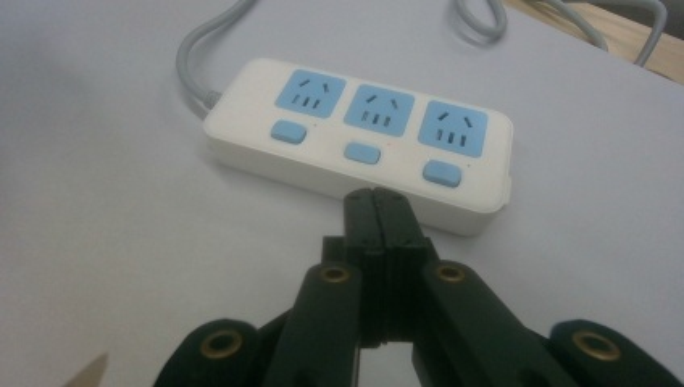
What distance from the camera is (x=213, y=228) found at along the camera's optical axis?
19.5 cm

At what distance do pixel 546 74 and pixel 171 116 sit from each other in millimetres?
270

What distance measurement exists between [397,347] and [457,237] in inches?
2.62

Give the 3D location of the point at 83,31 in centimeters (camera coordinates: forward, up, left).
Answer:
(28.6, 13.3, 21.2)

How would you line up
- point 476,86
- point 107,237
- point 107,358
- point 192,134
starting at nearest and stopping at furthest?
point 107,358 < point 107,237 < point 192,134 < point 476,86

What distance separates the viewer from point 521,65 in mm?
264

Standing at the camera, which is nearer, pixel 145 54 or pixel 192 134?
pixel 192 134

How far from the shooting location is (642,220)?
196 millimetres

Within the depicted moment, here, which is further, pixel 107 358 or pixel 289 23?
pixel 289 23

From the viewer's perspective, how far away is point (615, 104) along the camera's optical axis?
0.797 feet

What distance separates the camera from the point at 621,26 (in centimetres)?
32.2

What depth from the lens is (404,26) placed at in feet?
0.94

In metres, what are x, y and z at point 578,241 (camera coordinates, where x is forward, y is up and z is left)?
(0.190, -0.026, -0.129)

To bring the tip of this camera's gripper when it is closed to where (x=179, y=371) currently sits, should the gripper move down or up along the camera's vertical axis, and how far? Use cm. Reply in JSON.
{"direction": "down", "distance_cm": 2.0}

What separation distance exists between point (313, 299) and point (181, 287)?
0.14m

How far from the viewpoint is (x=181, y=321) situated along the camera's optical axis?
169mm

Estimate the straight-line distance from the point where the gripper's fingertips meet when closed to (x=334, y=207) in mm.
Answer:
89

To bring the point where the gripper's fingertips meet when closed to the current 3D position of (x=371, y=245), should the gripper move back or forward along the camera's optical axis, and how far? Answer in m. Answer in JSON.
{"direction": "back", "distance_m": 0.029}

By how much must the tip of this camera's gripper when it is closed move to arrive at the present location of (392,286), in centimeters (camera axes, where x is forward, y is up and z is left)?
(-3.1, -1.5, -0.3)

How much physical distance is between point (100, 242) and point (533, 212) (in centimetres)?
24.2

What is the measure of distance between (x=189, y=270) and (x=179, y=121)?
0.350 feet

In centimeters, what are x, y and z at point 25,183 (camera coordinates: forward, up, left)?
(21.0, 0.6, 19.1)

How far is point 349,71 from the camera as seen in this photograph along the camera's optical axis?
0.26 m

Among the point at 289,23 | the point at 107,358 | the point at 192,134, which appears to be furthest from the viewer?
the point at 289,23

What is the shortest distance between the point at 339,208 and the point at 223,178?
73 millimetres

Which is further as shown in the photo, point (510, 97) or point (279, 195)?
point (510, 97)

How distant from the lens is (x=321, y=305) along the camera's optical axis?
0.06 meters
